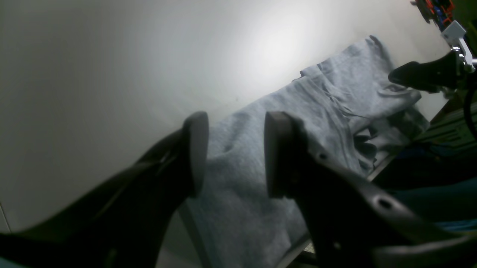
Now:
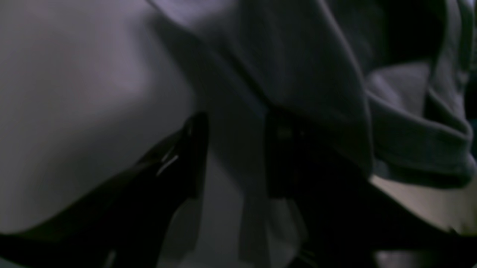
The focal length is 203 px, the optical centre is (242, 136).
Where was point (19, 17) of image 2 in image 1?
[134, 113]
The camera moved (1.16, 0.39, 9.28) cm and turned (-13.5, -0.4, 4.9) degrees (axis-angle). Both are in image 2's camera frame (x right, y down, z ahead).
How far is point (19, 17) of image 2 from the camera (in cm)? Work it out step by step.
Match in image 1: (134, 113)
Lens distortion: too large to triangulate
Depth by eye ~ 11.3 cm
